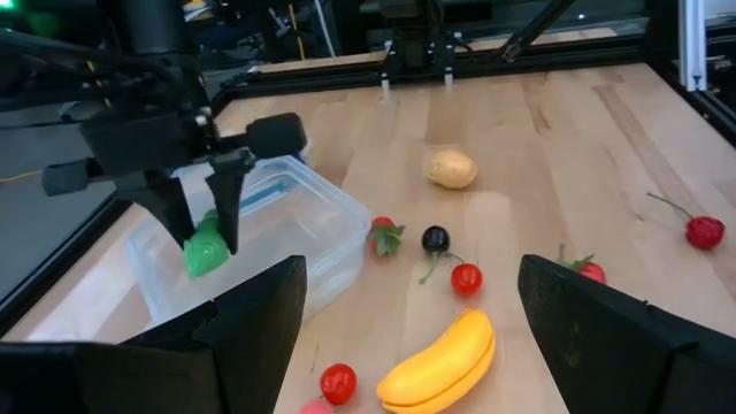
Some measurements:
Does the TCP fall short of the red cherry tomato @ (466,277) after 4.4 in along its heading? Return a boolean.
true
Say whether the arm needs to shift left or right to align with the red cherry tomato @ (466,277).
right
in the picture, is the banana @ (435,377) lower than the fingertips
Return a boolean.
true
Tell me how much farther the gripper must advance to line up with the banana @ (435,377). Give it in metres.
approximately 0.083 m
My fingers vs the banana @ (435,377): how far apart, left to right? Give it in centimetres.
right by 2.9 cm
